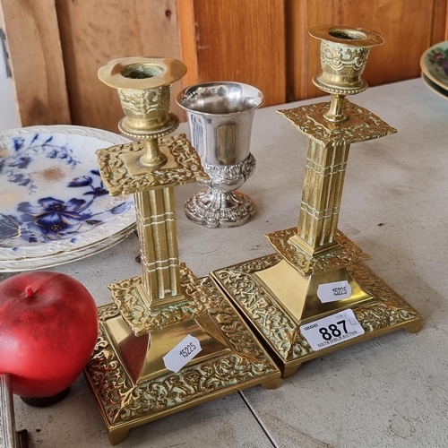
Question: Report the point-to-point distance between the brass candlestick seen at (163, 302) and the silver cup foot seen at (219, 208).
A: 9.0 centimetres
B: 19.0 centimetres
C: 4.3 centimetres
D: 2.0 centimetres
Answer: B

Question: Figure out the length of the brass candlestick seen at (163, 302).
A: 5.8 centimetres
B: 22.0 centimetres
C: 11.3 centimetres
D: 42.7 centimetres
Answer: B

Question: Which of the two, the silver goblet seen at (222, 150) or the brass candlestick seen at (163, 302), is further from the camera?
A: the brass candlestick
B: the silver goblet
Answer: B

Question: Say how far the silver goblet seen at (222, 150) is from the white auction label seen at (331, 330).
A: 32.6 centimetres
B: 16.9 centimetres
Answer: B

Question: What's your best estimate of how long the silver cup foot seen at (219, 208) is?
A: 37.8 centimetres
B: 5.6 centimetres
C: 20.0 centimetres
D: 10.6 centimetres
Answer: B

